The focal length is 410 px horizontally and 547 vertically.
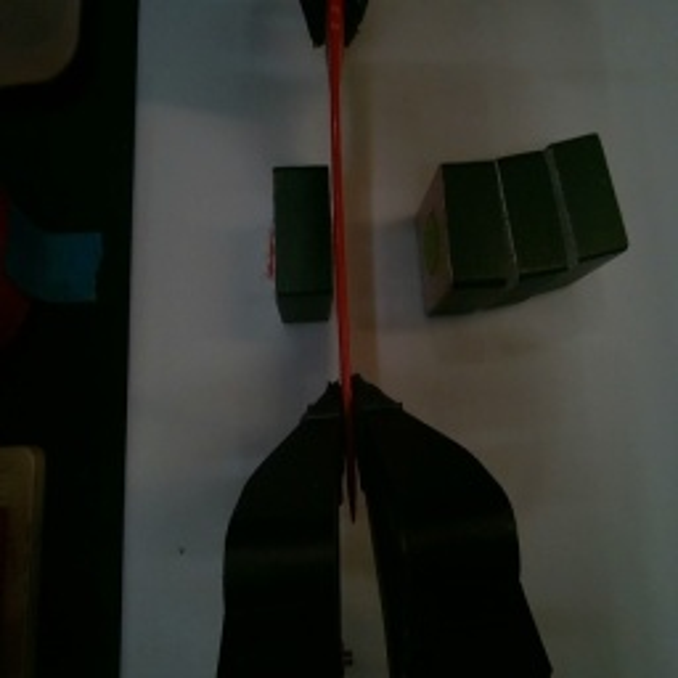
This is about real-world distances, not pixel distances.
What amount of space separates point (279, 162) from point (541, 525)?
156 millimetres

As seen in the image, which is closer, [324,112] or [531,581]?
[531,581]

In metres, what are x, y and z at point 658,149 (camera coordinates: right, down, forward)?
(0.144, -0.067, 0.183)

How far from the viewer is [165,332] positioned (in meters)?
0.166

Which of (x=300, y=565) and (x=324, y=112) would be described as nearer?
(x=300, y=565)

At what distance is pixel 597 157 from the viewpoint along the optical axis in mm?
144

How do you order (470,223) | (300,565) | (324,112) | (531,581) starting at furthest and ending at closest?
1. (324,112)
2. (531,581)
3. (470,223)
4. (300,565)

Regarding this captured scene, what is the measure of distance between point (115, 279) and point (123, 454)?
0.055 metres

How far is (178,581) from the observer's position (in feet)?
0.508

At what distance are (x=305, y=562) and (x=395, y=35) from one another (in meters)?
0.180

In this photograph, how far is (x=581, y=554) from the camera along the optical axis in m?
0.161

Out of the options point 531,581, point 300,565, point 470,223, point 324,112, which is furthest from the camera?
point 324,112

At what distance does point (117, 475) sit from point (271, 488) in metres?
0.110

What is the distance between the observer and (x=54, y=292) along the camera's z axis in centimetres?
17.0

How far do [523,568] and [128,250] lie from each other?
0.188 meters

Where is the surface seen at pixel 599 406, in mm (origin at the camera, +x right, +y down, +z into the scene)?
(109, 19, 169)

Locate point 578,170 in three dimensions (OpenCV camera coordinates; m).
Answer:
(0.085, -0.047, 0.143)

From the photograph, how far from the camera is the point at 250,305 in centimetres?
16.8

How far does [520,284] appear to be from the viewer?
14.4 centimetres

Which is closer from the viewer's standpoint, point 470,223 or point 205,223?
point 470,223

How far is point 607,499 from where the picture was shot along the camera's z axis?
16.4 cm

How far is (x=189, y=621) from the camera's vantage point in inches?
6.03
